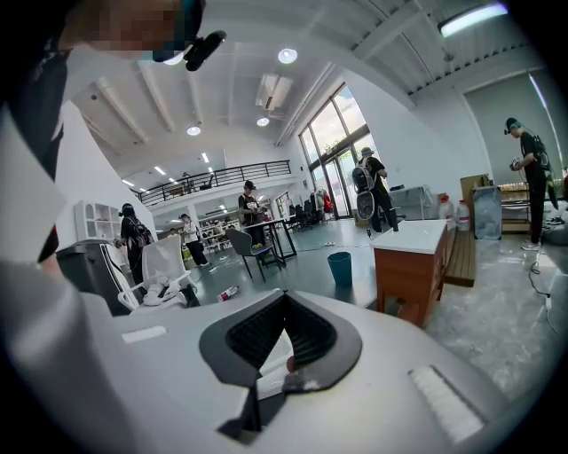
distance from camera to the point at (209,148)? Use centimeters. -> About 548.1 cm from the camera.
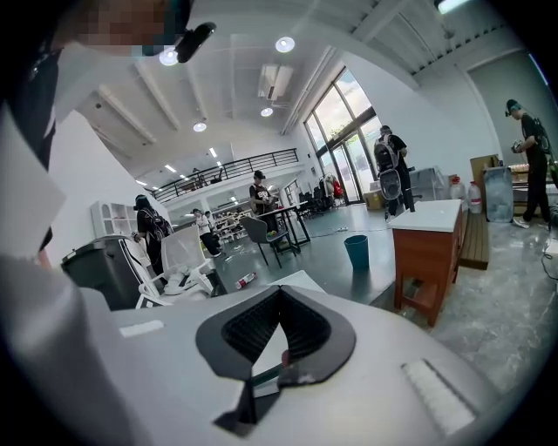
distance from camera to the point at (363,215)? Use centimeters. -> About 277.8 cm from the camera.
